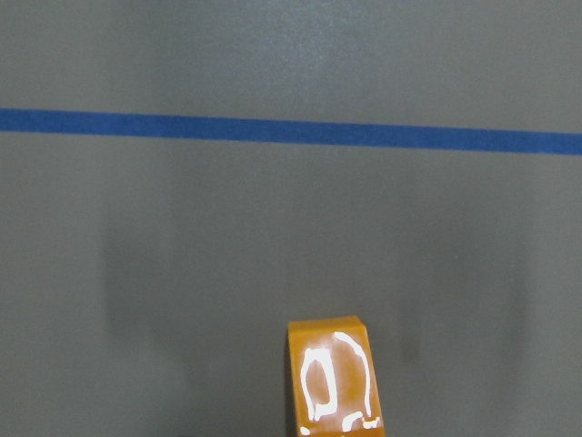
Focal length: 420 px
Question: Estimate the camera's range to point (352,252).
a. 184mm
b. 366mm
c. 730mm
Answer: a

Question: The orange block at pixel (333,379) is how far from the camera?
a. 87mm
b. 154mm
c. 49mm
Answer: b

Question: Distance of point (541,294) from the lens?
a. 627mm
b. 343mm
c. 188mm
Answer: c

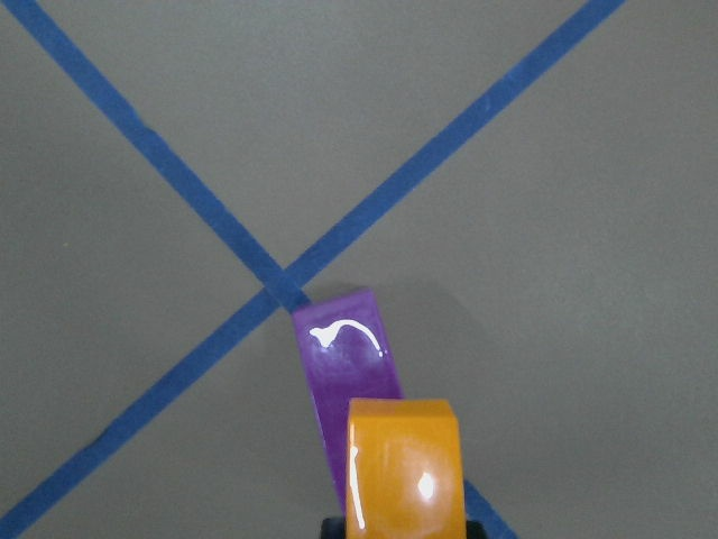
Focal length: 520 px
Question: Estimate the camera's range to point (337,121).
a. 100mm
b. 206mm
Answer: b

Question: The purple block at pixel (346,359) is how far from the camera?
a. 76mm
b. 301mm
c. 191mm
d. 121mm
Answer: c

Question: Distance of point (54,380) from the lens?
a. 1093mm
b. 626mm
c. 358mm
d. 205mm
Answer: d

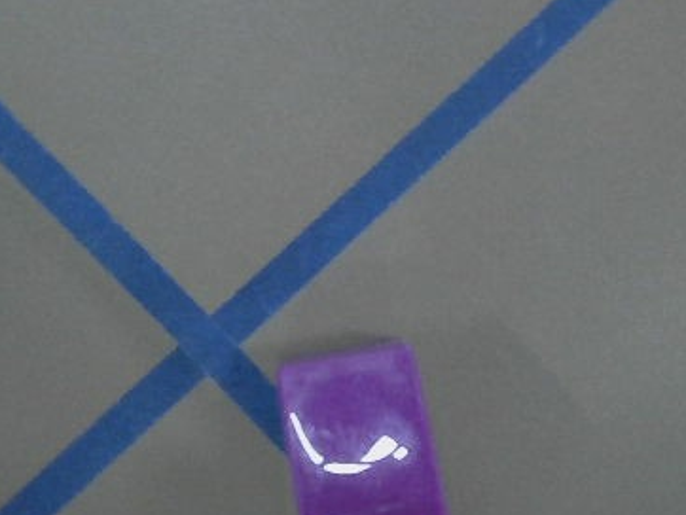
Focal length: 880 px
Question: Estimate the camera's range to the purple block at pixel (361,461).
a. 86mm
b. 39mm
c. 190mm
Answer: c

Question: Point (601,95) is how far from the camera?
a. 316mm
b. 216mm
Answer: b

Question: Distance of point (489,360) from the lens?
a. 214mm
b. 111mm
Answer: a

